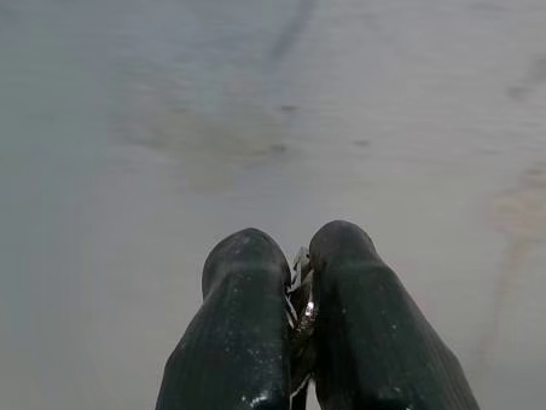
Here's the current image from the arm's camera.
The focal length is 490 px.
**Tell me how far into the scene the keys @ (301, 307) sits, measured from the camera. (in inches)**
3.1 in

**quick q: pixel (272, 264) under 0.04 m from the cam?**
no

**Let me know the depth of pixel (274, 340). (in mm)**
64 mm

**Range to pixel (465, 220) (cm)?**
32.0 cm

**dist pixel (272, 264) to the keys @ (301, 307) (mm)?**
9 mm

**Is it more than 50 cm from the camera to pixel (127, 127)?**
no

